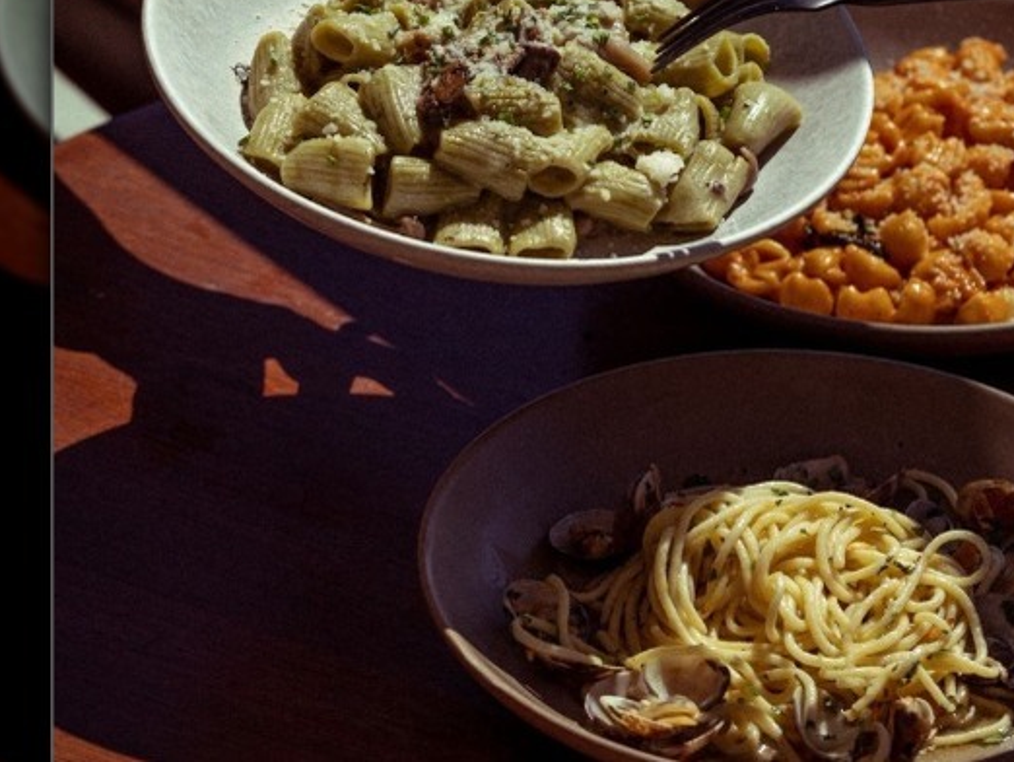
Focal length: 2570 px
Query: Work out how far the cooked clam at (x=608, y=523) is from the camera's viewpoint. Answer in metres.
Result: 0.835
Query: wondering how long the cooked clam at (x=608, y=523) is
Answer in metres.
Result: 0.038
